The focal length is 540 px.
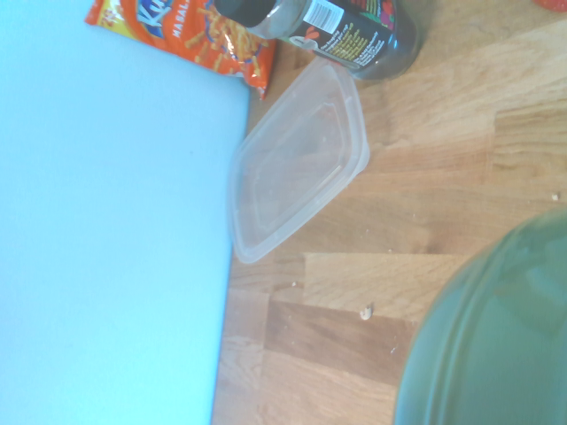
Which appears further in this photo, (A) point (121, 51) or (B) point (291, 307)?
(A) point (121, 51)

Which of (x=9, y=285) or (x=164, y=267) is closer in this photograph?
(x=9, y=285)

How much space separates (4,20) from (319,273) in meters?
0.382

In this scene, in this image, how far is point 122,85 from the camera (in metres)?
0.577

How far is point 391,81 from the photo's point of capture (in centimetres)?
45.0

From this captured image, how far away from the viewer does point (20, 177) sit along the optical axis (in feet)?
1.685

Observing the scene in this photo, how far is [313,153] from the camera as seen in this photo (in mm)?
522

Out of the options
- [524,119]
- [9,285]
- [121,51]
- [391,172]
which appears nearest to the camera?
[524,119]

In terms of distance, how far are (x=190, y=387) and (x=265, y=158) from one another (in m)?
0.266

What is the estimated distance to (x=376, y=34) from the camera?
402 mm

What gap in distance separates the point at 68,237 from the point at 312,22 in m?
0.322

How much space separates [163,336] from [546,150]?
1.383 ft

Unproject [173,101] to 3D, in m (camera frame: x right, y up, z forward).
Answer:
(-0.126, 0.121, 0.609)

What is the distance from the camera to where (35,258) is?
0.516m

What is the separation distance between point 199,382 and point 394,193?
0.326 m

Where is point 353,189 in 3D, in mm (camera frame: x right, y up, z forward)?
(59, 16, 467)

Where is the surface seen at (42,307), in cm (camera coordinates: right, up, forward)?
(-23.1, -9.5, 51.6)

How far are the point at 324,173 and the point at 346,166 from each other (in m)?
0.046

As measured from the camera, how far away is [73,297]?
533 mm

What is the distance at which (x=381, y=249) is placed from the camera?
16.85 inches

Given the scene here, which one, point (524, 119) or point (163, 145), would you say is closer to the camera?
point (524, 119)

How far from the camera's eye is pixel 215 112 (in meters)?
0.639

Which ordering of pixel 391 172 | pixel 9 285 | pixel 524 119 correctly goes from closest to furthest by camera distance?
pixel 524 119
pixel 391 172
pixel 9 285
